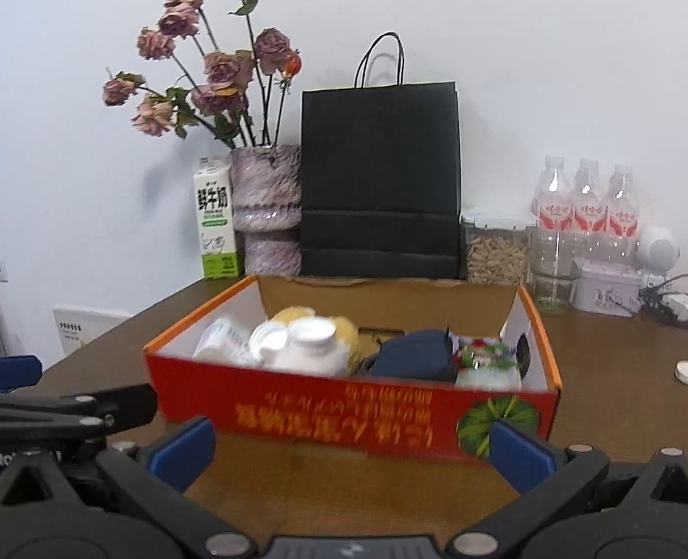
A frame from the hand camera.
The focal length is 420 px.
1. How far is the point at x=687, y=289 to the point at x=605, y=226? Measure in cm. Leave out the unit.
22.6
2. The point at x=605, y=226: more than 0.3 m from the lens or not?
Yes.
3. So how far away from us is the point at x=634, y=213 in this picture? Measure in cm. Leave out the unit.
57.6
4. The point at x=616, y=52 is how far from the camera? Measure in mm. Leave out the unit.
541
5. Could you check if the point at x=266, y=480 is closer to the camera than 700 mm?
Yes.
